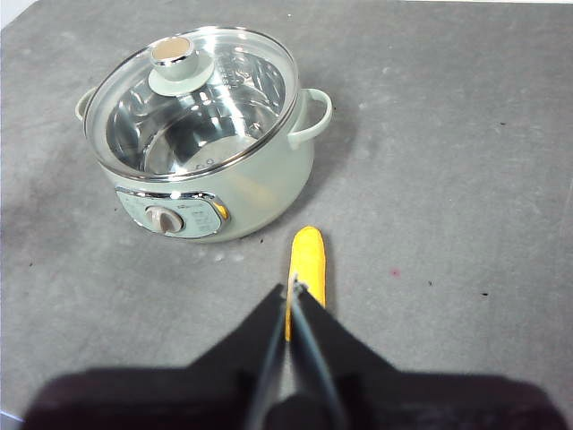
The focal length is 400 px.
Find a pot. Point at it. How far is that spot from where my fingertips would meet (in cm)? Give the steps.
Where the fingertips would meet: pixel (293, 291), depth ≈ 13.4 cm
Pot: pixel (260, 192), depth ≈ 41.8 cm
Ahead = object depth − fingertip depth = 41.8 − 13.4 = 28.4 cm
Right of the fingertips ≈ -3.4 cm
Down from the fingertips ≈ -4.8 cm
Total distance = √(ahead² + right² + down²) = √(28.4² + (-3.4)² + (-4.8)²) = 29.0 cm
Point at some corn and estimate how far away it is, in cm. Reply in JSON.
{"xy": [309, 260], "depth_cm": 41.8}
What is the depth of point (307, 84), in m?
0.625
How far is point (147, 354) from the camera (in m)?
0.424
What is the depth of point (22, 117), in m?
0.687
